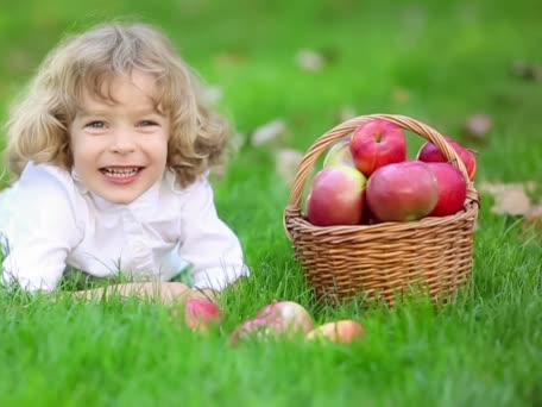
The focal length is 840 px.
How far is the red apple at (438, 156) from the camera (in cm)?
251.8
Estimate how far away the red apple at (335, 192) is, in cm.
226.8
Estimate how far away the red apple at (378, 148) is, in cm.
235.2
